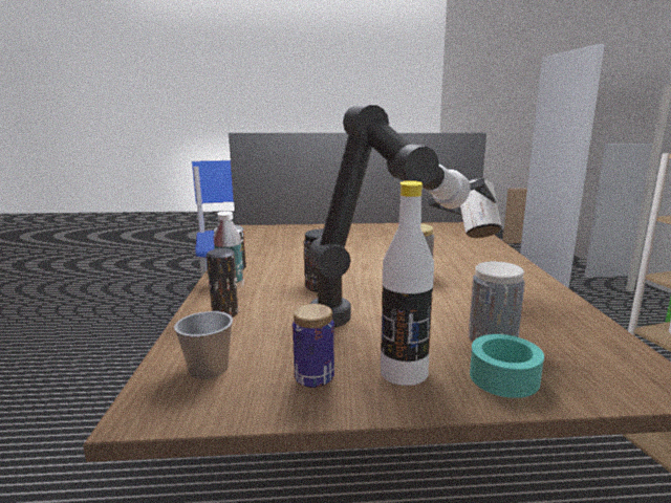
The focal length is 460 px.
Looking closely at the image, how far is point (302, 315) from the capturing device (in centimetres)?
67.3

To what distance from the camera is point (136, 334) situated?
96.08 inches

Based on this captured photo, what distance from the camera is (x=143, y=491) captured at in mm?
1438

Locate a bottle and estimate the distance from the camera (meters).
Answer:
[407, 296], 0.655 meters

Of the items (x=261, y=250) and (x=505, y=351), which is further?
(x=261, y=250)

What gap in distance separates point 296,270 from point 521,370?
678 millimetres

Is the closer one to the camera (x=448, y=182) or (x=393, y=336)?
(x=393, y=336)

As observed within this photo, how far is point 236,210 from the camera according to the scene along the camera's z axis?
1.665 meters

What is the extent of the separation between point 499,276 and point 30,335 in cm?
252.7

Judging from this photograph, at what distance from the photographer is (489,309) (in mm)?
766

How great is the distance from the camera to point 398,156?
2.476 feet

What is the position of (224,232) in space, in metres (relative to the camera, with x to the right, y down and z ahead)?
(-0.246, -0.043, 1.048)

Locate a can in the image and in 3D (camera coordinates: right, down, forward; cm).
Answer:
(222,281), at (-21.6, 5.8, 90.4)

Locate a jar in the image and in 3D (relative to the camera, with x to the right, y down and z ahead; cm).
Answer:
(314, 345), at (-3.0, 13.5, 67.0)

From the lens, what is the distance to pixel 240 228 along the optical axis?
1.183 metres

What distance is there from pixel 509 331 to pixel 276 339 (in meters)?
0.410

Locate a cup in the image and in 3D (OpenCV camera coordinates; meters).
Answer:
(206, 348), at (-0.192, 0.145, 0.702)

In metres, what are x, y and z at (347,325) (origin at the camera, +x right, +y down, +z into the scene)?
(0.024, 0.143, 0.896)

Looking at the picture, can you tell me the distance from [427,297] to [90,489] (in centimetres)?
135.4

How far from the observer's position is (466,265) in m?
1.228
